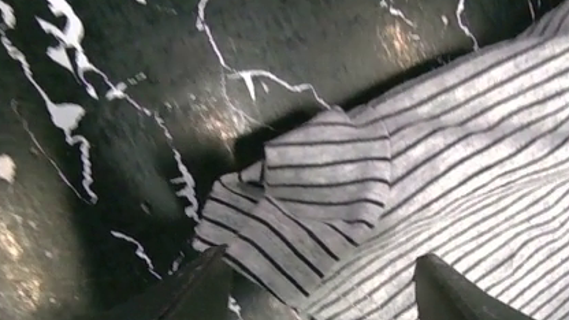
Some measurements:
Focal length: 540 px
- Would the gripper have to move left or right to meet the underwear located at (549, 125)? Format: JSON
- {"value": "right"}
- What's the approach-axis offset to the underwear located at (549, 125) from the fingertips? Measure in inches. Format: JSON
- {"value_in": 2.0}
